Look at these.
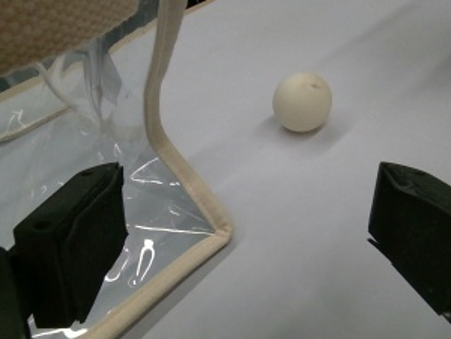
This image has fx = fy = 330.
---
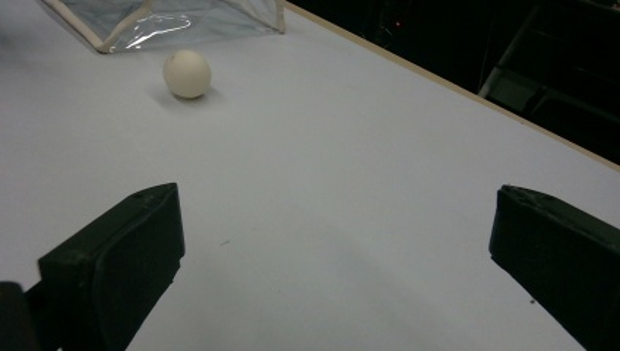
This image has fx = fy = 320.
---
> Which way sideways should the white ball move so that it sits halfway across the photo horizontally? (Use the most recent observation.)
right
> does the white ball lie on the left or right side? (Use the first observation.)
right
